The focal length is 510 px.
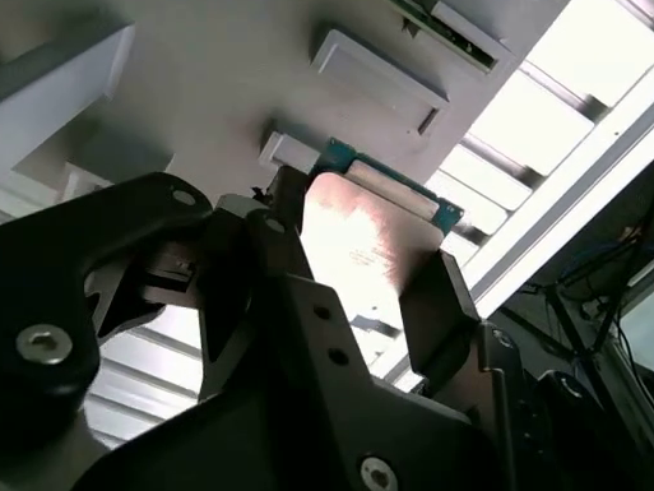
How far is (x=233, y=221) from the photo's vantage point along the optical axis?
0.367 feet

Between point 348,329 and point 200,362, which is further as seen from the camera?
point 200,362

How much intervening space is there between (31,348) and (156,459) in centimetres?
2.1

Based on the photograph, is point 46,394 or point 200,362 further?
point 200,362

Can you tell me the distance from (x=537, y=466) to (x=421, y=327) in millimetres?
64

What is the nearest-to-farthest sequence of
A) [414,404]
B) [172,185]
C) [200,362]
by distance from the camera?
[414,404] < [172,185] < [200,362]

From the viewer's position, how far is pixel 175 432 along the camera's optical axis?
0.211ft

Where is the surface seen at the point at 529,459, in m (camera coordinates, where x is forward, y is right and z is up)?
(0.078, 0.032, -0.034)

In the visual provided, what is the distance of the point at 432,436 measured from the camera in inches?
3.06

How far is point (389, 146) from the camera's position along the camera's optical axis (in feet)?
0.751

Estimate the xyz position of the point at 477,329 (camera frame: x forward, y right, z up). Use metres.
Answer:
(0.122, 0.037, -0.020)

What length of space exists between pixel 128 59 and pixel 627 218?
4.235 ft

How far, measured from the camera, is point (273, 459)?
0.067m

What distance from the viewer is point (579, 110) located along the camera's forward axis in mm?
227

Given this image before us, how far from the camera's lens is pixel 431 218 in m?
0.141

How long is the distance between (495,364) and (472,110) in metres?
0.145

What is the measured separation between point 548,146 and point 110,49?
0.193 meters

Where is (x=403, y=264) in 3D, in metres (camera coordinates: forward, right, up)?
(0.148, 0.022, -0.006)

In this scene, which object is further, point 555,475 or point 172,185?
point 172,185

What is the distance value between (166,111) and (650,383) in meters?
1.671

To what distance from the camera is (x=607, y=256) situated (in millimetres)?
1174

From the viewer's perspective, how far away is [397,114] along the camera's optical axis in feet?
0.697

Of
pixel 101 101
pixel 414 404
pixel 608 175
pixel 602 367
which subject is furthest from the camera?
pixel 602 367
